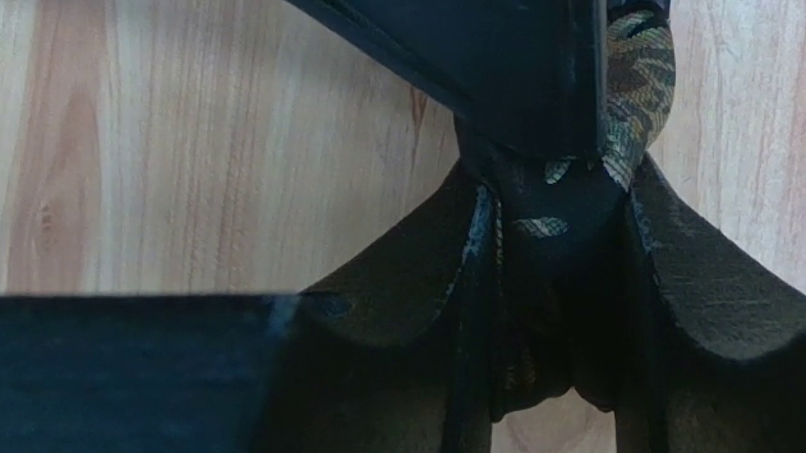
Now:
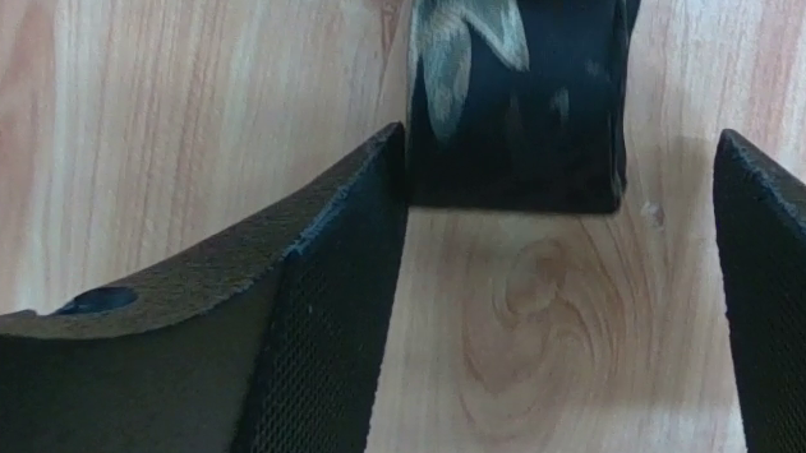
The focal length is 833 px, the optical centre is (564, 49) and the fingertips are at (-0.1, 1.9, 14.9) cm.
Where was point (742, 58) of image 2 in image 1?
[779, 115]
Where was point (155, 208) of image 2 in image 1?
[199, 284]
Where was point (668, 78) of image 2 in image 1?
[704, 138]
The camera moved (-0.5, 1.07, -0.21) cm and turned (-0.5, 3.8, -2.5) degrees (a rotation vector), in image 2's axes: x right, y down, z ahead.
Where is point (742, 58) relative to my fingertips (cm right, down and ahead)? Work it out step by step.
Match in image 1: (779, 115)
Lens distortion: small
Without the rotation = (779, 115) rotated by (0.5, -3.8, 2.5) degrees = (718, 115)
Parallax in y = 115 − 58 = 57 px
Pixels from centre = 115 − 49 = 66 px
Depth = (focal length × move down − pixels from centre × move ahead) / parallax = (833 × 1.07 − 66 × (-0.21)) / 57 = (891.31 − (-13.86)) / 57 = 905.17 / 57 = 15.9 cm
Right of the camera = (x − centre x) × depth / focal length = (742 − 564) × 15.9 / 833 = 3.4 cm
Down from the camera = (y − centre y) × depth / focal length = (58 − 49) × 15.9 / 833 = 0.2 cm
From the fingertips = (right, down, depth) − fingertips = (3.4, 0.2, 15.9) − (-0.1, 1.9, 14.9) = (3.5, -1.7, 1.0) cm
Would closing now pinch that exact spot? no
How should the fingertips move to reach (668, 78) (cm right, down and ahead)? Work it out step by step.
Match in image 1: (704, 138)
Lens distortion: small
Without the rotation = (704, 138) rotated by (0.5, -3.8, 2.5) degrees = (644, 135)
Parallax in y = 135 − 78 = 57 px
Pixels from centre = 135 − 49 = 86 px
Depth = (focal length × move down − pixels from centre × move ahead) / parallax = (833 × 1.07 − 86 × (-0.21)) / 57 = (891.31 − (-18.06)) / 57 = 909.37 / 57 = 16.0 cm
Right of the camera = (x − centre x) × depth / focal length = (668 − 564) × 16.0 / 833 = 2.0 cm
Down from the camera = (y − centre y) × depth / focal length = (78 − 49) × 16.0 / 833 = 0.6 cm
From the fingertips = (right, down, depth) − fingertips = (2.0, 0.6, 16.0) − (-0.1, 1.9, 14.9) = (2.1, -1.3, 1.1) cm
Would closing now pinch that exact spot? no
